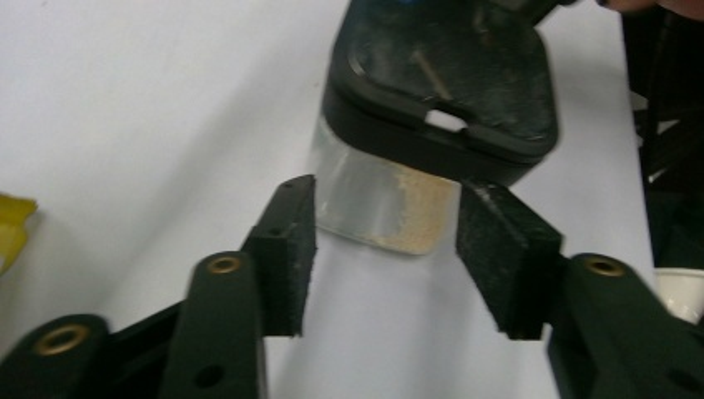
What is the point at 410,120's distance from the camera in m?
0.10

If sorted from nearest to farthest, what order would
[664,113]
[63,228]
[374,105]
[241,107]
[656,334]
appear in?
[656,334], [374,105], [63,228], [241,107], [664,113]

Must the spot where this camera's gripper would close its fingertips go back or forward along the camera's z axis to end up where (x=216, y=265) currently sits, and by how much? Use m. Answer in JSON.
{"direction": "back", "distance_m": 0.039}

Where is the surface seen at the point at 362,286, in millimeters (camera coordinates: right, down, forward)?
(5, 39, 162)

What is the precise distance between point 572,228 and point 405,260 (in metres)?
0.11

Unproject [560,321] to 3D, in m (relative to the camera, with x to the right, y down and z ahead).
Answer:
(0.042, 0.025, 0.073)

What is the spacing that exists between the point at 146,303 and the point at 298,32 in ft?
0.59

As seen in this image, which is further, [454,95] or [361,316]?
[361,316]

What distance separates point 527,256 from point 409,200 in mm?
115

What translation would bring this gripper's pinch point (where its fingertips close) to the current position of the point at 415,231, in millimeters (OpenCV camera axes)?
(22, 14, 68)

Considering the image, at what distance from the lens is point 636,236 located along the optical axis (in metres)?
0.21

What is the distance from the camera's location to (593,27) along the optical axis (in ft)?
1.05

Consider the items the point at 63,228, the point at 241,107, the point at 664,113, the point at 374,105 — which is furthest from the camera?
the point at 664,113

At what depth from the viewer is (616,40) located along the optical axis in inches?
12.53

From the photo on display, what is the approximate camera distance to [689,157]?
0.37 m

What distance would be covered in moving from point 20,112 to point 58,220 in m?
0.06

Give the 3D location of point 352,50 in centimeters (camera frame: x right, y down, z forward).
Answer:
(0.0, -4.5, 10.9)

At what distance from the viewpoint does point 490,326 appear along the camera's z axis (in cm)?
16.7

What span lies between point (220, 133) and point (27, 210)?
82mm

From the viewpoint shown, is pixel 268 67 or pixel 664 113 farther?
pixel 664 113

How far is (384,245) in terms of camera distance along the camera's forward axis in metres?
0.17

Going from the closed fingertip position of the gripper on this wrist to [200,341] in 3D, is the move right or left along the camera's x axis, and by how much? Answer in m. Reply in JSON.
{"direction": "left", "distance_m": 0.033}

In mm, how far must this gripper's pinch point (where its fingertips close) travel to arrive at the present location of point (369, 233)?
64

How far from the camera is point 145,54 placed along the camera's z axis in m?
0.20

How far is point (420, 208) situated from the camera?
187mm

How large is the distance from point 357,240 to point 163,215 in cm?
8.7

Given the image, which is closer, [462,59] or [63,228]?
[462,59]
